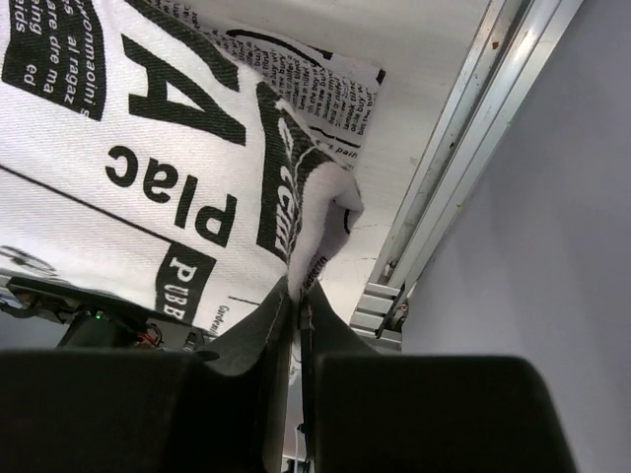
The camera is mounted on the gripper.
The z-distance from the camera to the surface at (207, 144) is 15.4 centimetres.
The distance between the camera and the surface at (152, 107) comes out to 14.9 centimetres.
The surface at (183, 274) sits 18.0 centimetres from the camera.
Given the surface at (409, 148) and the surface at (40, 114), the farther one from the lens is the surface at (409, 148).
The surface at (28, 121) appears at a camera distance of 15.1 centimetres.
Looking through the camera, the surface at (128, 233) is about 17.3 centimetres away.
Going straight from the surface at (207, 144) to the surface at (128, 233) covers 5.7 centimetres.
